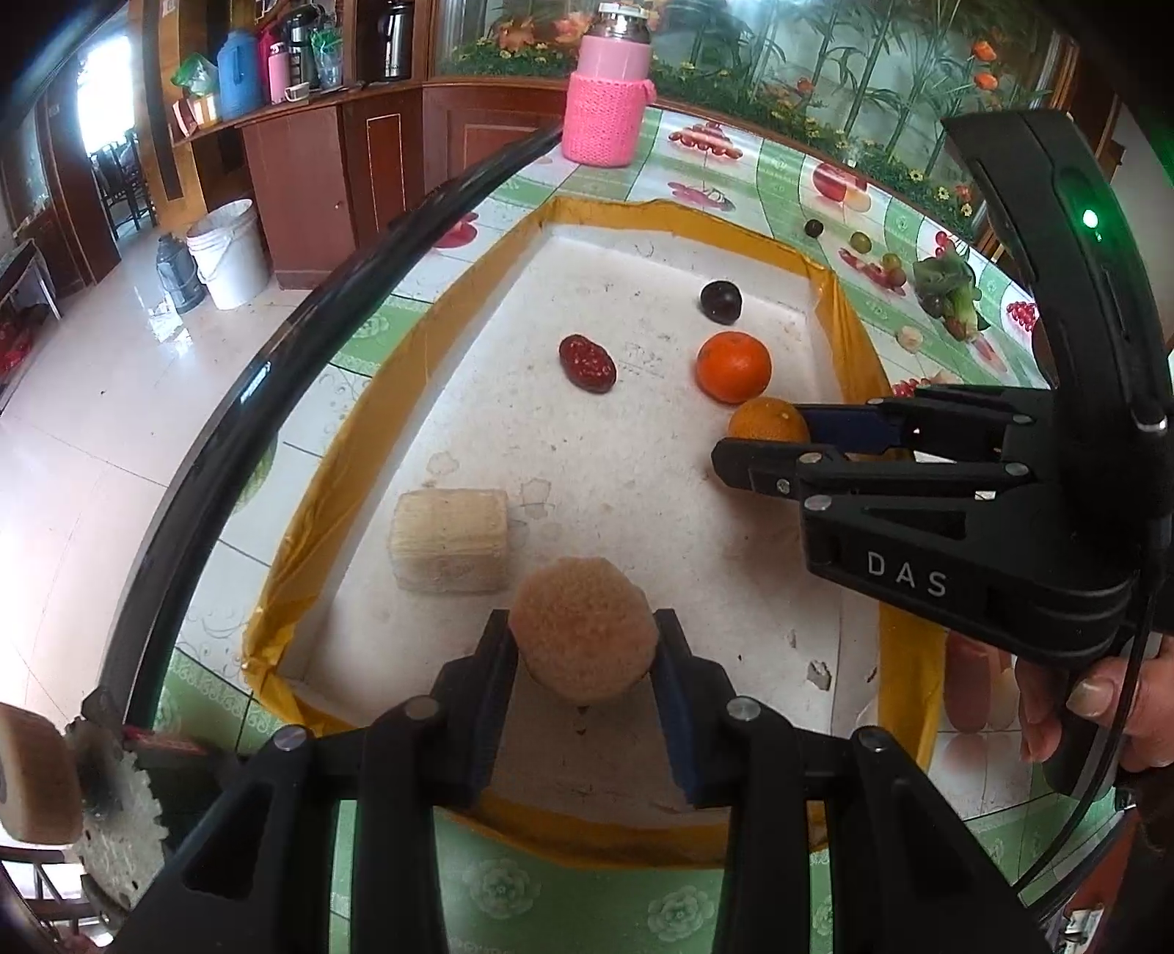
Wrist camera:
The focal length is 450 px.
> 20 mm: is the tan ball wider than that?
Yes
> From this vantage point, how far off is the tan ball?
About 102 mm
